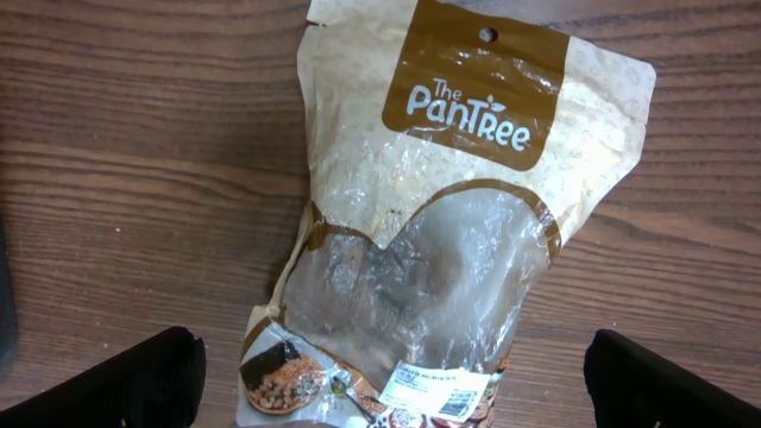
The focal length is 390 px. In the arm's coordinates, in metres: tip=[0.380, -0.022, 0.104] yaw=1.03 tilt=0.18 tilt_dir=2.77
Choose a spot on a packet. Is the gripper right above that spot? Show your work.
Packet: pixel (477, 113)
Spot straight below the gripper: (387, 244)
Offset right in the picture: about 0.037 m
Offset up in the picture: about 0.055 m
Picture right, in the arm's axes = (cos(yaw), sin(yaw)) = (cos(1.03), sin(1.03)) = (0.515, 0.857)
Picture up, in the arm's axes = (-sin(yaw), cos(yaw)) = (-0.857, 0.515)
Move = offset right * picture right + offset up * picture up = 0.037 * (0.515, 0.857) + 0.055 * (-0.857, 0.515) = (-0.028, 0.060) m
Target = tip + move = (0.380, -0.022) + (-0.028, 0.060) = (0.352, 0.038) m
Length of the move = sqrt((-0.028)^2 + 0.060^2) = 0.066 m
Lined up (within 0.02 m)? 0.066 >= 0.02, so no
